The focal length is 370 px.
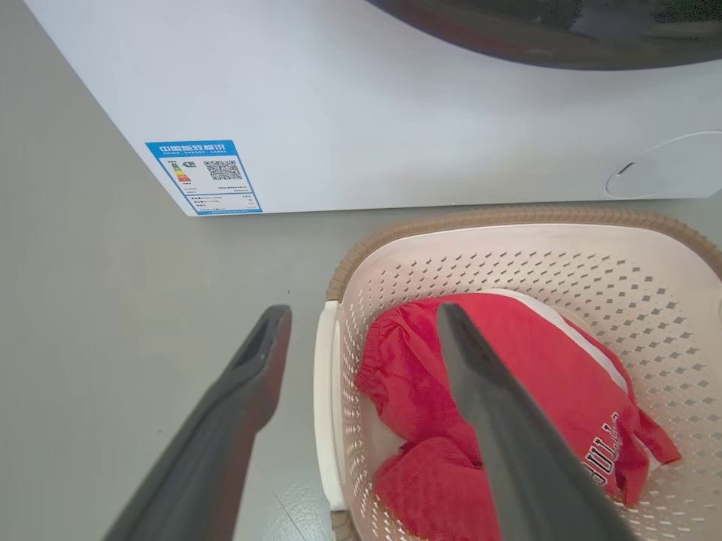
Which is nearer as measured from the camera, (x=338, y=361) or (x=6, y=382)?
(x=338, y=361)

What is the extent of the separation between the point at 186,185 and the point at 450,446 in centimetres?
32.2

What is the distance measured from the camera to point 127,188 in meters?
0.446

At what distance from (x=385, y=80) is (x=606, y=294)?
10.42 inches

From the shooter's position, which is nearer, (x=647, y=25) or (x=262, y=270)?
(x=647, y=25)

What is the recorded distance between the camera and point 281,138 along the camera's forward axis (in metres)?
0.292

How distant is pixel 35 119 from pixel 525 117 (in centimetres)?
61.4

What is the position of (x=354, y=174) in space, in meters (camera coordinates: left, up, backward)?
(0.006, 0.088, -0.338)

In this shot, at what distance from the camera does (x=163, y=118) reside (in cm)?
27.2

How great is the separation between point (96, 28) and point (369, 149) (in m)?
0.192

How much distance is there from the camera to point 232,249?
0.410 meters

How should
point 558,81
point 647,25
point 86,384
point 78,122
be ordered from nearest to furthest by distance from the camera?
1. point 647,25
2. point 558,81
3. point 86,384
4. point 78,122

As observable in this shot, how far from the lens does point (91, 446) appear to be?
0.332m

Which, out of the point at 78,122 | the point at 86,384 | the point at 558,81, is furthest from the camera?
the point at 78,122

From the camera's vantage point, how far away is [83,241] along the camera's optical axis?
16.55 inches

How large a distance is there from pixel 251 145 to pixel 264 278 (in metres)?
0.147

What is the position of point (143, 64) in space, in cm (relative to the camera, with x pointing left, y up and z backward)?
(13.8, 13.0, -22.8)

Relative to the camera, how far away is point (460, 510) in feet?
0.822

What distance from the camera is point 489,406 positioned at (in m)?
0.068

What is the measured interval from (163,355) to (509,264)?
33.6 centimetres

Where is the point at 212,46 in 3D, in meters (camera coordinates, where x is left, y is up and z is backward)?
(0.089, 0.134, -0.216)

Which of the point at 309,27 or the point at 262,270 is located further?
the point at 262,270

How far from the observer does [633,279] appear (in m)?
0.300
